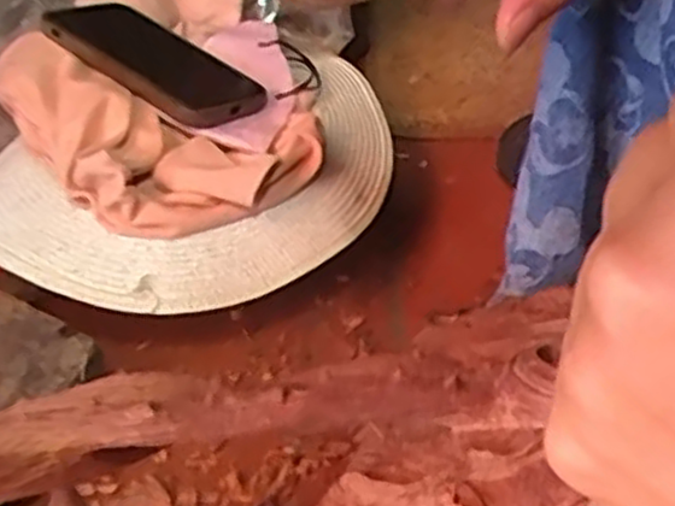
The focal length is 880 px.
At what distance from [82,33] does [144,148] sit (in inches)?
4.28

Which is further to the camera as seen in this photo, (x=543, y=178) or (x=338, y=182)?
(x=338, y=182)

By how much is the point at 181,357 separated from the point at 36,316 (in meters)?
0.103

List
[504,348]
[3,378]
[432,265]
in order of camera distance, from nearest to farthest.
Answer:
[504,348] < [3,378] < [432,265]

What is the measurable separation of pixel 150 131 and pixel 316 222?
0.121 m

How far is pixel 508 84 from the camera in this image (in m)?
0.805

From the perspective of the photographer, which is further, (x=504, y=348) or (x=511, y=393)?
(x=504, y=348)

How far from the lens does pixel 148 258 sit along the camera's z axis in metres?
0.541

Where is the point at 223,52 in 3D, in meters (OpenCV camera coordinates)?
(-0.084, -0.147, 0.650)

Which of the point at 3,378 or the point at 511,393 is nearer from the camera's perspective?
the point at 511,393

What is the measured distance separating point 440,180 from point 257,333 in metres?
0.211

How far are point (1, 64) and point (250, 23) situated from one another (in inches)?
7.55

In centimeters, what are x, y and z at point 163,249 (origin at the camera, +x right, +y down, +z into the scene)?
(-10.7, -0.2, 54.4)

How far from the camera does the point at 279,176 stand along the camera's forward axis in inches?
22.18

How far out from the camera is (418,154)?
28.79 inches

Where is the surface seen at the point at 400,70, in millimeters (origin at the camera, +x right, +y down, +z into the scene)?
(60, -173, 835)

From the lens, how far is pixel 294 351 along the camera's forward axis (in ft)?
1.908

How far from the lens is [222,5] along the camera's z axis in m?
0.687

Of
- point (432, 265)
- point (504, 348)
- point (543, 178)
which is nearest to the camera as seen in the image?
point (504, 348)

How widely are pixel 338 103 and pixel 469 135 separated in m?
0.150

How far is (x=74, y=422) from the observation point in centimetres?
22.4

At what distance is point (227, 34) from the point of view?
0.670 m

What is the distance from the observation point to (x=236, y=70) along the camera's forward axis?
2.052ft
